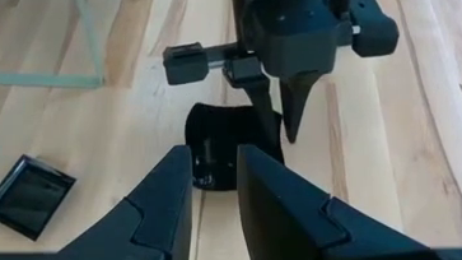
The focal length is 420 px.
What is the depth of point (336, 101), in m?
0.433
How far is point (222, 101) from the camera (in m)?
0.438
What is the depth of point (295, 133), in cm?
37.2
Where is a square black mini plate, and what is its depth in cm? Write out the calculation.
Position in the image: (26, 199)
Endpoints: (8, 225), (48, 166)
Size in pixels = √((48 − 8)² + (225 − 166)²) = 71 px
Real size ≈ 6.0 cm
Distance = focal length × real size ÷ size in pixels = 420 × 6.0 ÷ 71 = 35.5 cm
